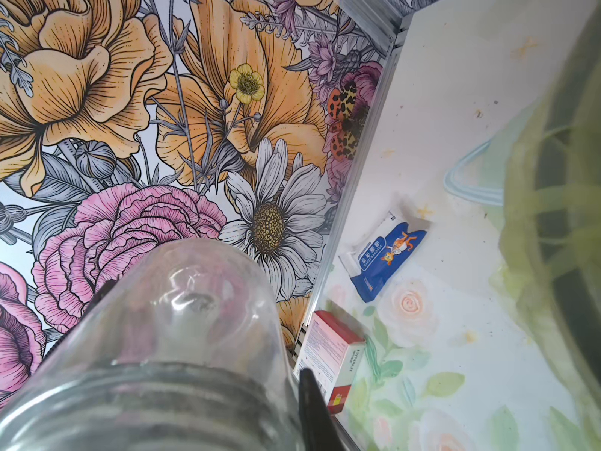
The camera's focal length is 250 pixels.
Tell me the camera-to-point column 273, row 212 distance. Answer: 499 mm
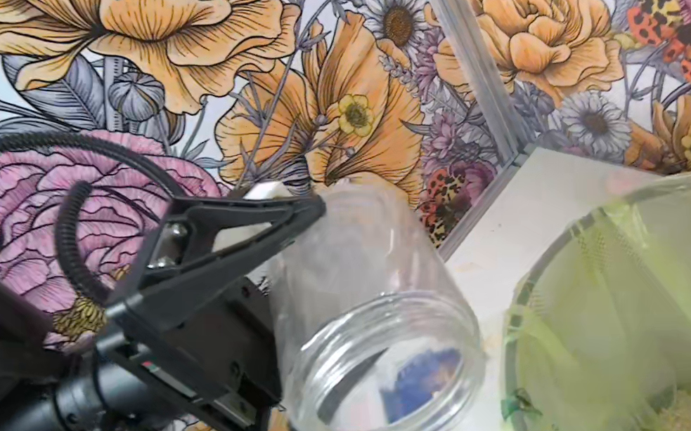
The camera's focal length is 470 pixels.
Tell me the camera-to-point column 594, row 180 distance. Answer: 666 mm
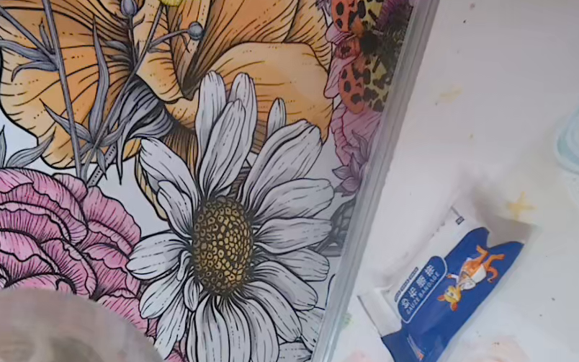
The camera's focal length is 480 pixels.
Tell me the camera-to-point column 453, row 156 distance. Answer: 458 mm
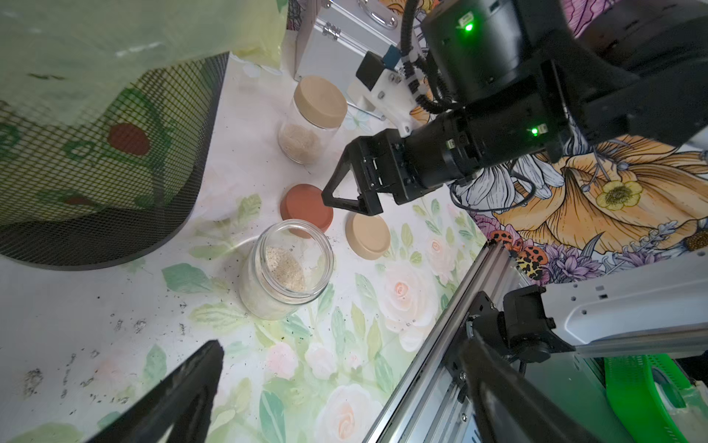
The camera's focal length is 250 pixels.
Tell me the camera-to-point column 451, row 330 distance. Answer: 433 mm
